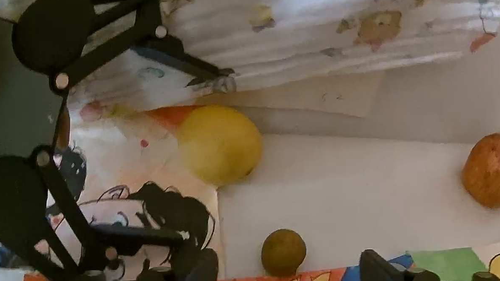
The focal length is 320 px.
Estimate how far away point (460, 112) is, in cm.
26.9
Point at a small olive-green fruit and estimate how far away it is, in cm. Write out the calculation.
Pixel: (283, 252)
Endpoints: (283, 228), (283, 277)
Size in pixels = 277 − 228 = 49 px
Actual size ≈ 2.9 cm
Depth = focal length × actual size ÷ size in pixels = 320 × 2.9 ÷ 49 = 18.9 cm
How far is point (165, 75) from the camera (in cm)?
19.4
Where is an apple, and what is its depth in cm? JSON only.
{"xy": [496, 170], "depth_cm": 22.4}
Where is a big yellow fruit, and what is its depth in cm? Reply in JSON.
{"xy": [221, 143], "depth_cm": 19.7}
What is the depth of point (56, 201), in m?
0.123
